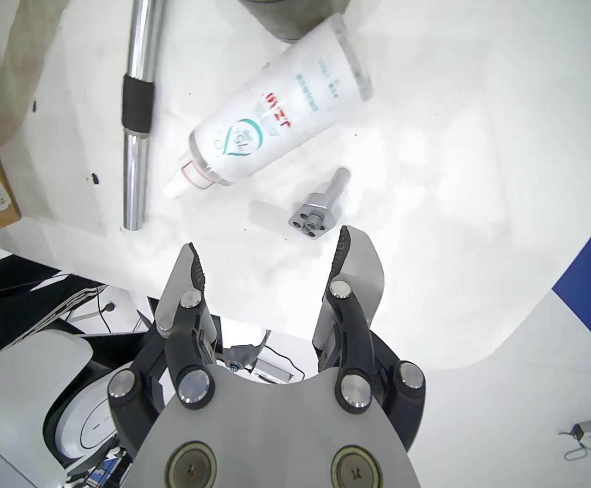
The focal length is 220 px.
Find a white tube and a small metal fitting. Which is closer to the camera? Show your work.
White tube: at (277, 111), depth ≈ 10.1 cm
Small metal fitting: at (318, 206), depth ≈ 13.5 cm
Depths: 10.1 < 13.5
Answer: white tube
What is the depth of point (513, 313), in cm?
16.5
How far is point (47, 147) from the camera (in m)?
0.19
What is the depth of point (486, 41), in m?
0.10
